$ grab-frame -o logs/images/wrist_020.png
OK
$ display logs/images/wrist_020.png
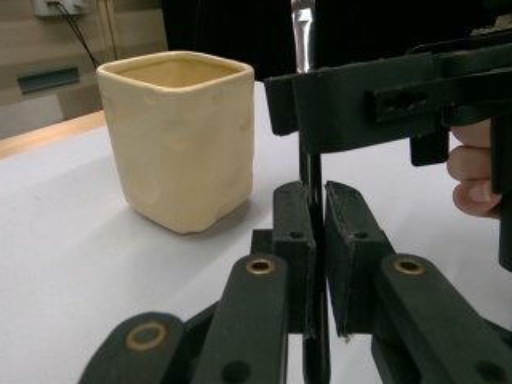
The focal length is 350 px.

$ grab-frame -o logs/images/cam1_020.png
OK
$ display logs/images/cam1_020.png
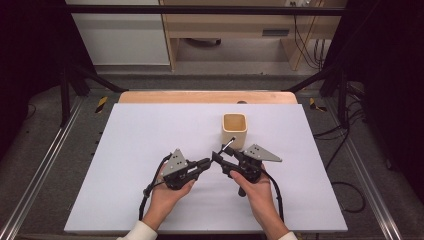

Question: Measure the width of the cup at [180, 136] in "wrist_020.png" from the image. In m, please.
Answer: 0.096

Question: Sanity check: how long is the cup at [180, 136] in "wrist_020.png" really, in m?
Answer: 0.136

